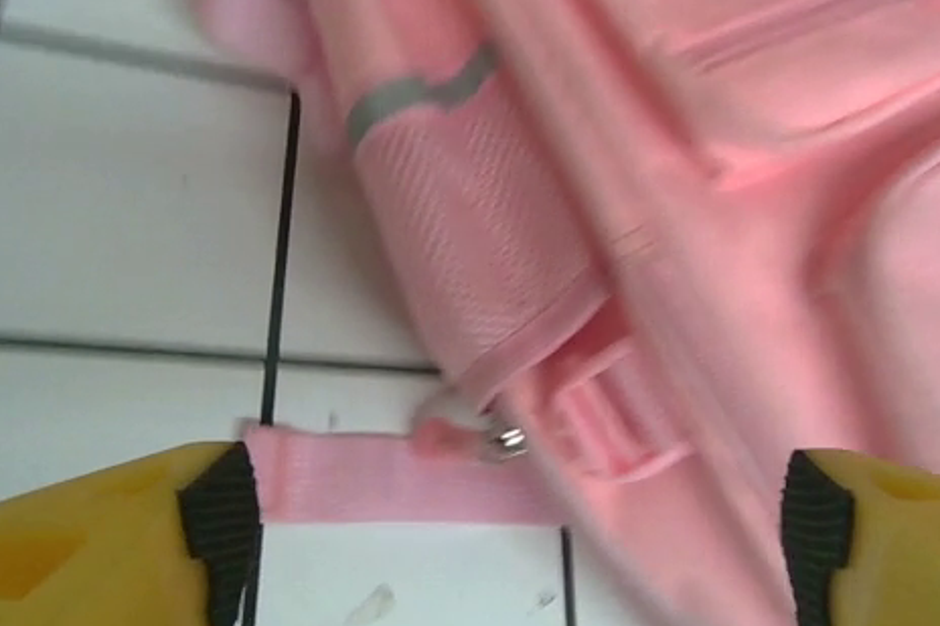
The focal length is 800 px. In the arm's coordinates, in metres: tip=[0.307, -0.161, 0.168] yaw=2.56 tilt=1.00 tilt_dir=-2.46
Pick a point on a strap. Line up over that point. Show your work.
Strap: at (400, 475)
Spot straight below the gripper: (269, 552)
Offset right in the picture ≈ 0.037 m
Offset up in the picture ≈ 0.023 m
Picture right, in the arm's axes = (cos(yaw), sin(yaw)) = (cos(2.56), sin(2.56)) = (-0.836, 0.549)
Picture up, in the arm's axes = (-sin(yaw), cos(yaw)) = (-0.549, -0.836)
Move = offset right × picture right + offset up × picture up = 0.037 × (-0.836, 0.549) + 0.023 × (-0.549, -0.836) = (-0.044, 0.001) m
Target = tip + move = (0.307, -0.161) + (-0.044, 0.001) = (0.263, -0.160) m
Length of the move = √((-0.044)² + 0.001²) = 0.044 m
Already lined up (within 0.02 m)? 0.044 ≥ 0.02, so no
